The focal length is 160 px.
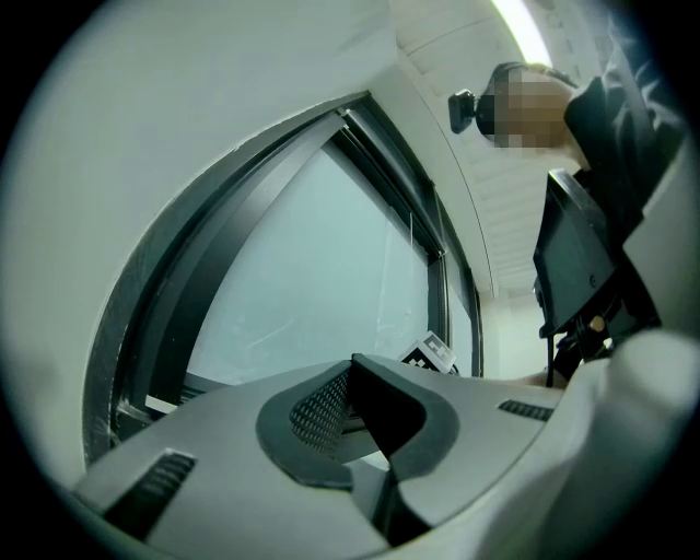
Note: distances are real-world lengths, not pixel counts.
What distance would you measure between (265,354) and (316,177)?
1.438 feet

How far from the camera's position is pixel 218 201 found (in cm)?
17.7

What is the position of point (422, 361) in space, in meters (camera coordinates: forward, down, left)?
(0.213, 0.118, -0.102)

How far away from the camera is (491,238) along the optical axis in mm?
1708

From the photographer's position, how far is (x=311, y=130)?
312 mm

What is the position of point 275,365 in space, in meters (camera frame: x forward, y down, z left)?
(0.249, 0.147, 0.130)

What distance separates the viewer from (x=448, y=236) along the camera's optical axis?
1.63 m

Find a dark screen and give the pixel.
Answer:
(574, 257)

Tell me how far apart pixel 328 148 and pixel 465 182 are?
1.40m

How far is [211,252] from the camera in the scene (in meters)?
0.16

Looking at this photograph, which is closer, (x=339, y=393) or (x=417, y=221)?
(x=339, y=393)

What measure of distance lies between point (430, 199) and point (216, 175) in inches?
54.00

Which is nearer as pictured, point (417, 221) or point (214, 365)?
point (214, 365)

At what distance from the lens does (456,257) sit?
1.81 metres

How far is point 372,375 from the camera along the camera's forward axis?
0.277 ft

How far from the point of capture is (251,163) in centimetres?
20.3

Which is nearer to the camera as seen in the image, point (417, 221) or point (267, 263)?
point (267, 263)

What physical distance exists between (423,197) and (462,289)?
1160 mm
